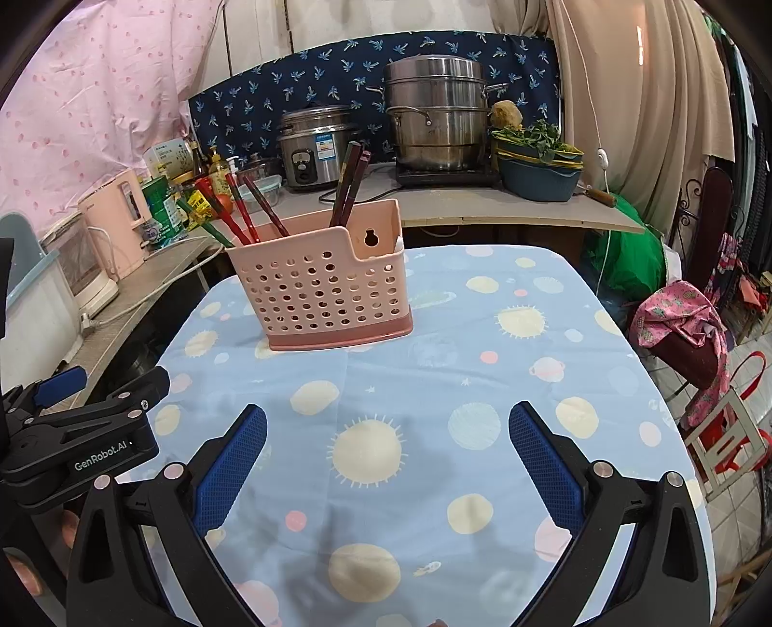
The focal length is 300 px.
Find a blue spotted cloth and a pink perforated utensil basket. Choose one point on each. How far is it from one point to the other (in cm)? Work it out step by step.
Blue spotted cloth: pixel (237, 116), depth ≈ 85.5 cm
Pink perforated utensil basket: pixel (320, 286), depth ≈ 30.1 cm
Difference across the image ≈ 94.1 cm
Depth difference = 85.5 - 30.1 = 55.4 cm
Total distance = sqrt(difference across the image^2 + depth difference^2) = sqrt(94.1^2 + 55.4^2) = 109.2 cm
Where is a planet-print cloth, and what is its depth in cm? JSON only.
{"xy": [387, 503], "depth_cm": 20.5}
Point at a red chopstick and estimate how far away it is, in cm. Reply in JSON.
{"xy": [210, 199], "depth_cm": 21.5}
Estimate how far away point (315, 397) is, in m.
0.295
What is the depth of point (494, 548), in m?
0.163
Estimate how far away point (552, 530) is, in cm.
16.1
